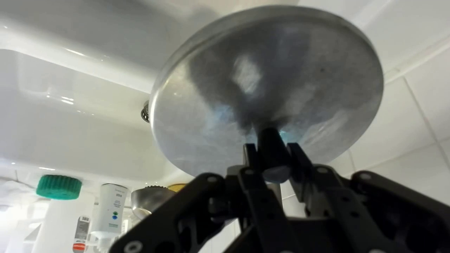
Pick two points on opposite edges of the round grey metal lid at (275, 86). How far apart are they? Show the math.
True span ≈ 13.9 cm
Endpoints: (150, 100), (383, 75)
Span in the image = sqrt((383 - 150)^2 + (100 - 75)^2) = 234 px
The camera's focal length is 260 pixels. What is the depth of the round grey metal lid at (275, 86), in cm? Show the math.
Distance = focal length * true span / span in the image = 260 * 13.9 / 234 = 15.4 cm
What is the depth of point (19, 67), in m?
0.582
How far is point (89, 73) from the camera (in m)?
0.403
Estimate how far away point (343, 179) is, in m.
0.129
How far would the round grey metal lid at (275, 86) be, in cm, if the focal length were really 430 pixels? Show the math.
Distance = focal length * true span / span in the image = 430 * 13.9 / 234 = 25.5 cm
